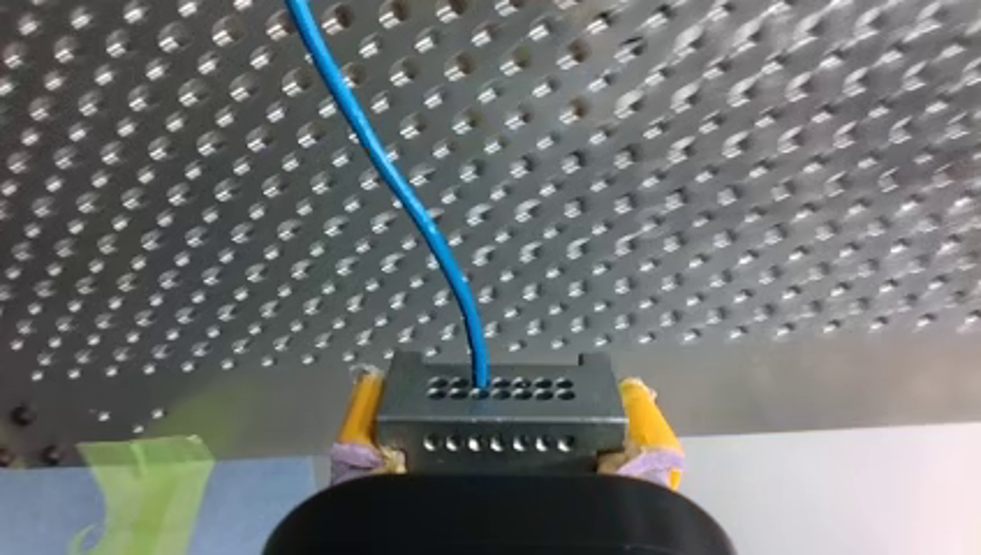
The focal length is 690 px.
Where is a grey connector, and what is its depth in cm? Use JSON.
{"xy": [496, 410], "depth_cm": 11.6}
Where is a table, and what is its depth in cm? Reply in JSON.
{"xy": [750, 174], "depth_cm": 26.8}
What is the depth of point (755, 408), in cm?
34.0
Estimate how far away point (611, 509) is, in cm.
7.8
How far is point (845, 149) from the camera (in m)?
0.260
